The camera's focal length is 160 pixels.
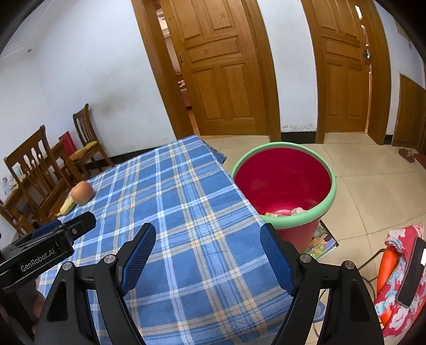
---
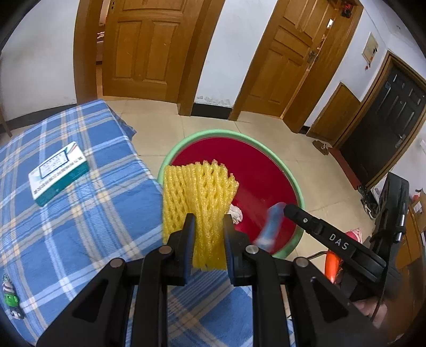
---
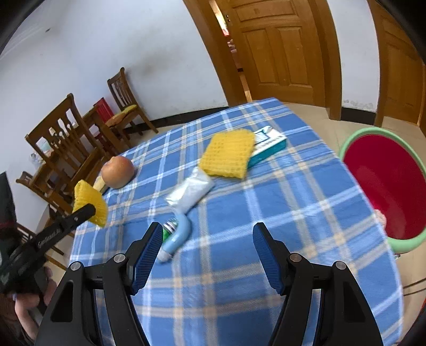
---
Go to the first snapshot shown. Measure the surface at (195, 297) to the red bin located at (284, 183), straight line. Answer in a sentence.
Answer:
I'd say 40.1 cm.
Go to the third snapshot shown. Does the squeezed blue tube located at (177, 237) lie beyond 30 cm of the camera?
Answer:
No.
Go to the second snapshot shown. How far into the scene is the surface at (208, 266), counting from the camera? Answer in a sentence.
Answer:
The camera is 10.1 cm from the surface at (208, 266).
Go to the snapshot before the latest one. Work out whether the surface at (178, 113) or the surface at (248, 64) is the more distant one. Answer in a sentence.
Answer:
It's the surface at (178, 113).
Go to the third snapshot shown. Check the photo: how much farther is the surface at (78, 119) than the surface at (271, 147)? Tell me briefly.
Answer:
51.5 cm farther.
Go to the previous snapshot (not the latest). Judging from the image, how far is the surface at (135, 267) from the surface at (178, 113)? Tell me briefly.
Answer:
Best guess: 135.9 cm.
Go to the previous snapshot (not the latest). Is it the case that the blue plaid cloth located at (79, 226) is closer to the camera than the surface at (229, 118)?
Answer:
Yes.
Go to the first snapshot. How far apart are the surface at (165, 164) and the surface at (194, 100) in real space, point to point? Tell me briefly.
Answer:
Around 143.5 cm, point to point.
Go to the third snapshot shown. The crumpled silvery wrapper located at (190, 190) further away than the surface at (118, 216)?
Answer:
No.
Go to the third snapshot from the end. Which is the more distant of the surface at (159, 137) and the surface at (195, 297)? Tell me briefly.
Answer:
Farther: the surface at (159, 137)
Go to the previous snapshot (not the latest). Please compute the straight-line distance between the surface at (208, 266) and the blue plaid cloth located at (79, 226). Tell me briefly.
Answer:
roughly 13.5 cm
